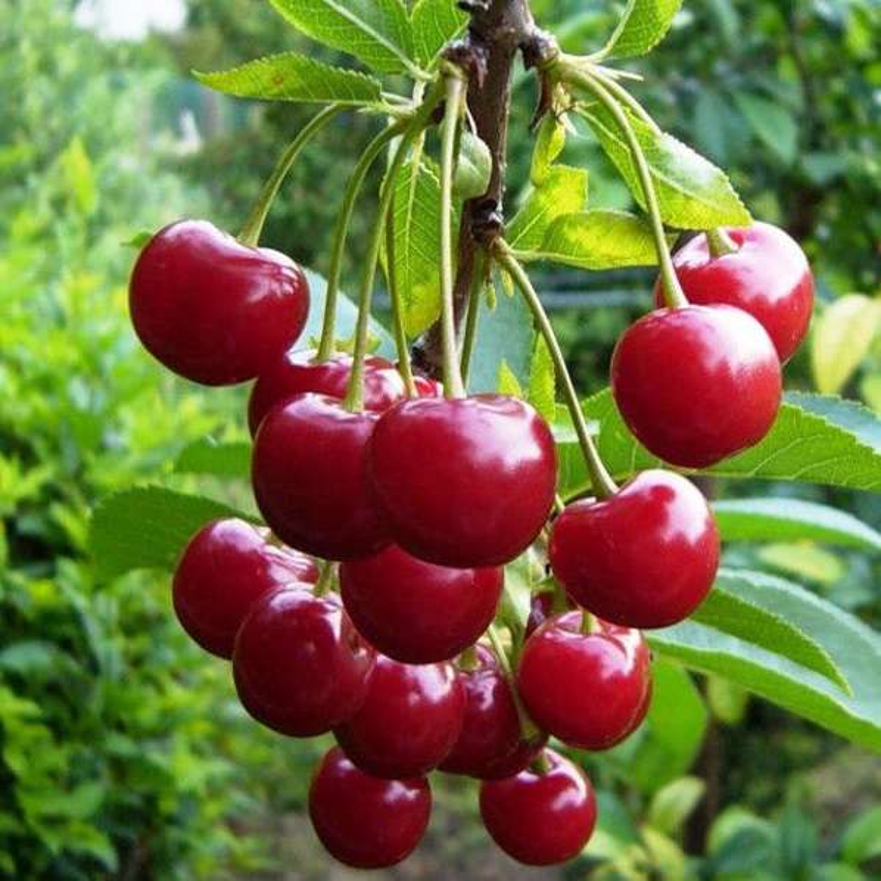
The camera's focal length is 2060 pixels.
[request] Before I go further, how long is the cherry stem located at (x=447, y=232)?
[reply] About 3.8 centimetres.
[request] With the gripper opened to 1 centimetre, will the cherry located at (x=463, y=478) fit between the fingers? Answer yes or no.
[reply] No.
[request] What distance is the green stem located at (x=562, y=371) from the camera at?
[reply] About 25.8 centimetres.
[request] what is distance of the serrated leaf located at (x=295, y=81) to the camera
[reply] About 25.9 centimetres.
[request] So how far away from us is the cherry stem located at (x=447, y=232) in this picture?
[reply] About 23.9 centimetres.
